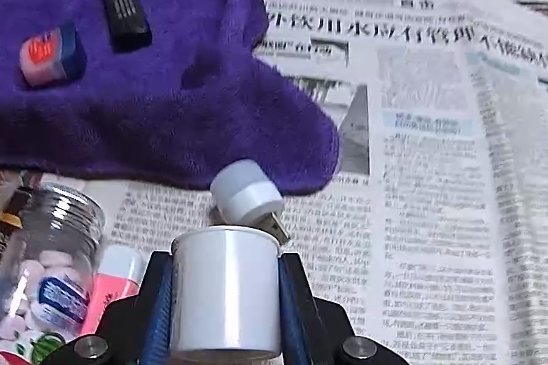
Turning the photo upside down by flipping it top to bottom, on which side would the bottle @ (36,306) appear, left or right?
Answer: left
Were the photo reflected across its vertical midline, where would the bottle @ (36,306) end up, right or left?
Answer: right
